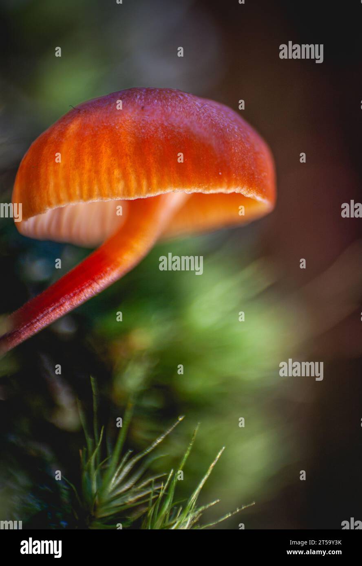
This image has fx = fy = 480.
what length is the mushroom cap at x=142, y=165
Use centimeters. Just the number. 1.9
